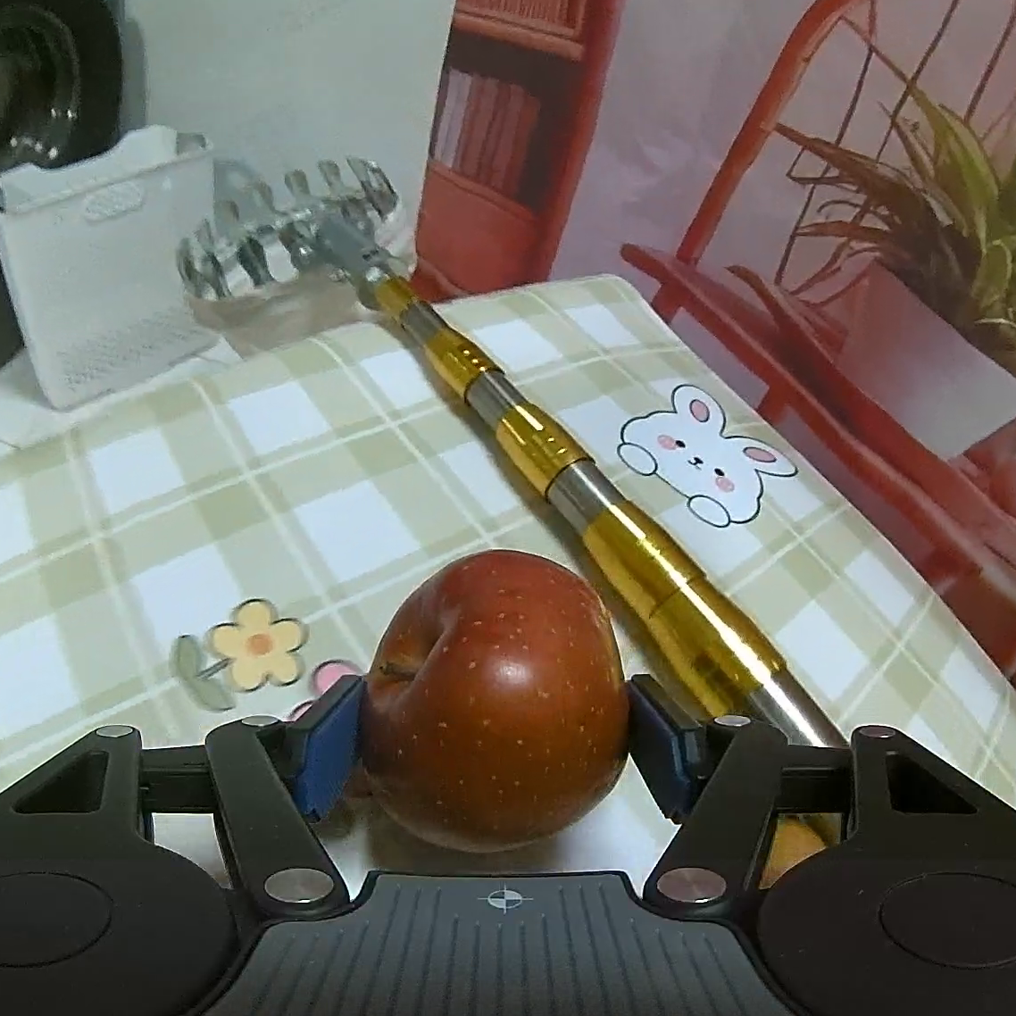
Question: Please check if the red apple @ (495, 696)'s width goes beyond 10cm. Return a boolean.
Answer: False

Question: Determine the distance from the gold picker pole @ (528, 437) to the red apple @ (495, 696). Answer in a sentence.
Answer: The Euclidean distance from the gold picker pole @ (528, 437) to the red apple @ (495, 696) measures 15.8cm.

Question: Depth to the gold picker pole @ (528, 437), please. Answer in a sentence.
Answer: The camera is separated from the gold picker pole @ (528, 437) by 25.2cm.

